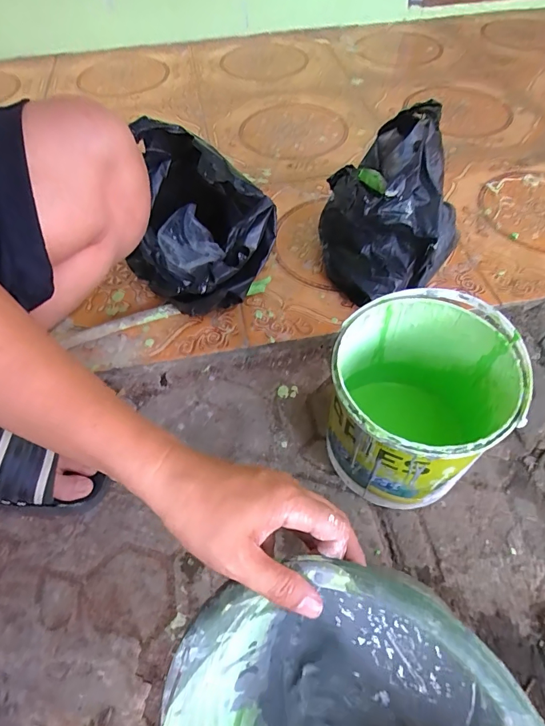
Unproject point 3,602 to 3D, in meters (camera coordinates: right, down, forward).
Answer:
(-0.300, 0.267, 0.464)

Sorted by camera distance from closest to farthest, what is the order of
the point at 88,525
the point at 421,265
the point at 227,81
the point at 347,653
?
the point at 347,653 → the point at 88,525 → the point at 421,265 → the point at 227,81

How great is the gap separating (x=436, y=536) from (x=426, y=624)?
0.280 m

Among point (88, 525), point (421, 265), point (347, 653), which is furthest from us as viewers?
point (421, 265)

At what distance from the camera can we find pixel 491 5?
1.275 meters

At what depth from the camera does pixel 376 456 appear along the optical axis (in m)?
0.412

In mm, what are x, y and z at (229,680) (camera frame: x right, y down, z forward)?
(-35, 256, 336)

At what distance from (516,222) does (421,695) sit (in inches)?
28.87

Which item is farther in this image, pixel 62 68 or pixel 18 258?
pixel 62 68

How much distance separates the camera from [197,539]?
9.96 inches

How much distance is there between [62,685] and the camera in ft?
1.385

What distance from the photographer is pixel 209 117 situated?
102.6 cm

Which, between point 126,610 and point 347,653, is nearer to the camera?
point 347,653

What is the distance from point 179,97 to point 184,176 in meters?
0.579

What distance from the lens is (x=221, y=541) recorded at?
0.819ft

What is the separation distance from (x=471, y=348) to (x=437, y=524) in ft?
0.700

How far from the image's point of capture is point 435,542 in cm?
48.8

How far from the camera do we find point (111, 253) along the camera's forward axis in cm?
39.6

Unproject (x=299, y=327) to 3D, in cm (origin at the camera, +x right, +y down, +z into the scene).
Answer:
(4.1, -5.4, 63.8)

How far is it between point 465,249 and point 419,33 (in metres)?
0.998

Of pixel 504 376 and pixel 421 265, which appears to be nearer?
pixel 504 376

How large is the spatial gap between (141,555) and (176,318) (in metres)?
0.338

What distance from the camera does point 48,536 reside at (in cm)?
50.3
